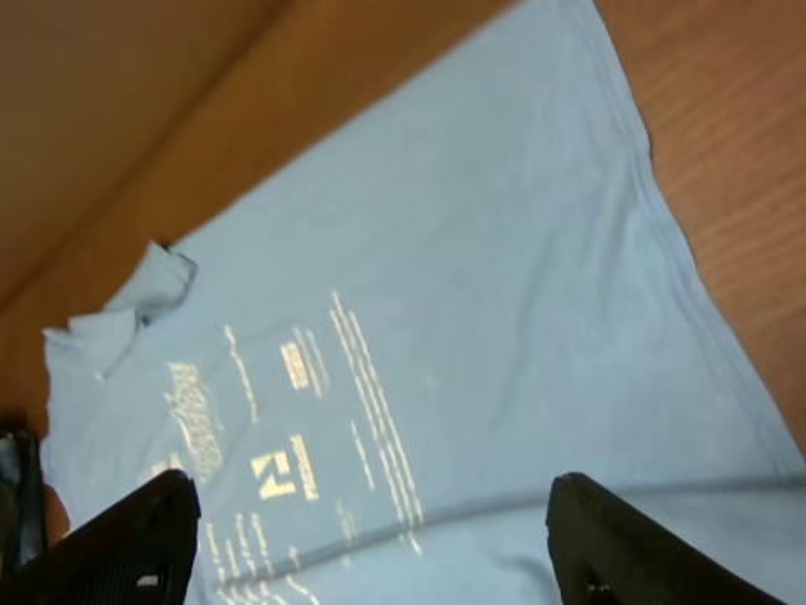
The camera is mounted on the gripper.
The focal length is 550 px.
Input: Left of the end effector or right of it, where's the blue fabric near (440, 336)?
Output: right
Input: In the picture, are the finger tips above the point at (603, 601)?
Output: yes
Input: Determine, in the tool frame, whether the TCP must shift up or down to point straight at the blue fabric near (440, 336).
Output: down
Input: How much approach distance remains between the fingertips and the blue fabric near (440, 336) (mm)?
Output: about 302 mm
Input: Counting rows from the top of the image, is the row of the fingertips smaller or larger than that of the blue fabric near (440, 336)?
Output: larger
